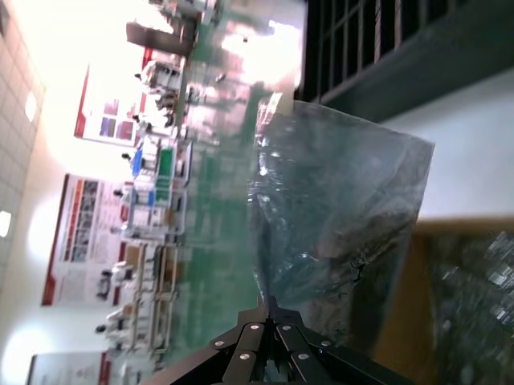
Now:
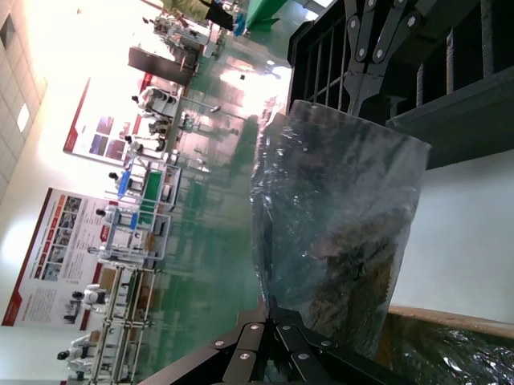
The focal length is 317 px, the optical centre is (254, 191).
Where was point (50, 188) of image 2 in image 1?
[67, 175]
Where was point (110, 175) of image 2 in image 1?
[123, 156]
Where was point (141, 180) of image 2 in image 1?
[154, 157]
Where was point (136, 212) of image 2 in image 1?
[152, 190]
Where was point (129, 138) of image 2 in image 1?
[137, 117]
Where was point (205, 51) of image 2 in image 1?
[203, 18]
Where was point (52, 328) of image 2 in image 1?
[87, 305]
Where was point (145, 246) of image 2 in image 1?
[165, 222]
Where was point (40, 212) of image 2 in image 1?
[60, 198]
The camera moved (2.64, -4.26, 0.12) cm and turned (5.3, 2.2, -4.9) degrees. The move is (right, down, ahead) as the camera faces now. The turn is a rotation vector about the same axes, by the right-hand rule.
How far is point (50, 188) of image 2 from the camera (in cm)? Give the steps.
Same point in image 1: (67, 175)
Lens distortion: small
With the camera's turn undone = (67, 175) rotated by (-5.3, -2.2, 4.9) degrees = (52, 187)
Parallax in x = 52 - 50 = 2 px, too small to triangulate
Estimated depth ~ 621.0 cm
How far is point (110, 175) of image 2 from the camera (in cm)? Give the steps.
Same point in image 1: (123, 156)
Lens distortion: small
With the camera's turn undone = (123, 156) rotated by (-5.3, -2.2, 4.9) degrees = (112, 173)
Parallax in x = 112 - 110 = 2 px, too small to triangulate
Estimated depth ~ 639.8 cm
